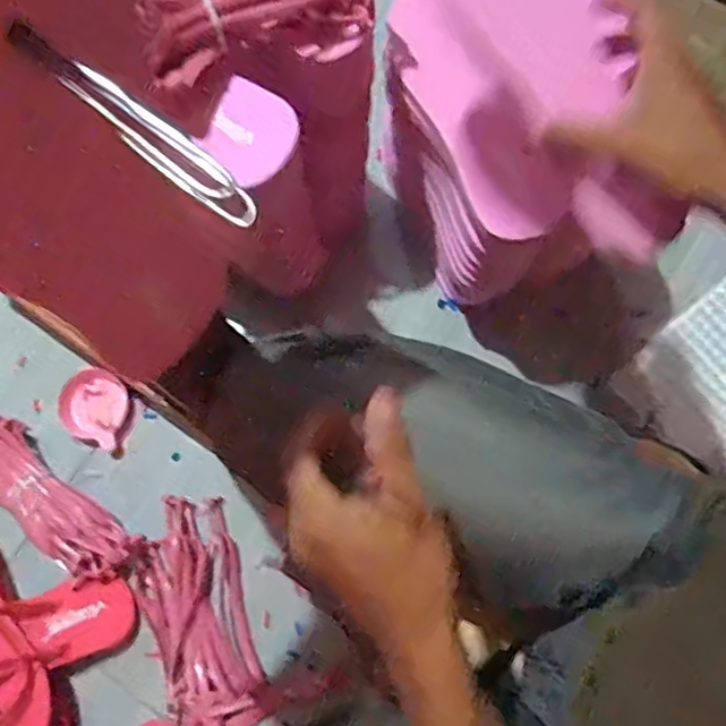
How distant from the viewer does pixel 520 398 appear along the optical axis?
20.10 inches

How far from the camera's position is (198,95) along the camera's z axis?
0.47 meters

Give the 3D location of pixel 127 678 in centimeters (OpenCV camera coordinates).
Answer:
(-22.6, 30.3, 65.7)

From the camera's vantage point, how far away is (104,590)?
674mm

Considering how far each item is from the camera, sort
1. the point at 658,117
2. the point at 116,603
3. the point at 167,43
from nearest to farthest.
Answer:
the point at 658,117 → the point at 167,43 → the point at 116,603

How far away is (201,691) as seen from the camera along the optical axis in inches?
25.11

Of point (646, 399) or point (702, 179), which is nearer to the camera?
point (702, 179)

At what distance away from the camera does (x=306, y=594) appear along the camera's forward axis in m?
0.69

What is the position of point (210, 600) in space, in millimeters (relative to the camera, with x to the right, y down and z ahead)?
(-148, 230, 665)

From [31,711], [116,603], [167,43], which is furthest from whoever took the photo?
[116,603]

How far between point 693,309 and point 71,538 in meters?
0.66

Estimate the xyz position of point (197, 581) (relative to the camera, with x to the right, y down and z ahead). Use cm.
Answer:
(-16.0, 21.2, 66.5)

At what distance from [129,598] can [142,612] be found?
0.066 ft

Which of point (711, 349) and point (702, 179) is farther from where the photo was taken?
point (711, 349)

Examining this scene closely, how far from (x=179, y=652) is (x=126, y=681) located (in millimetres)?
65

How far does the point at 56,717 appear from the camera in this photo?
0.62 metres

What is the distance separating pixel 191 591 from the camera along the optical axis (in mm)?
661

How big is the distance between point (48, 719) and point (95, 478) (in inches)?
8.76

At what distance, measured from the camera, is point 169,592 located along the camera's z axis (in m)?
0.67

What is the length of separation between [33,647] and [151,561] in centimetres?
12.6

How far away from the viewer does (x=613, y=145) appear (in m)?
0.41

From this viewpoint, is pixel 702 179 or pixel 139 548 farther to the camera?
pixel 139 548

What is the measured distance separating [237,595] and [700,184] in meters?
0.53
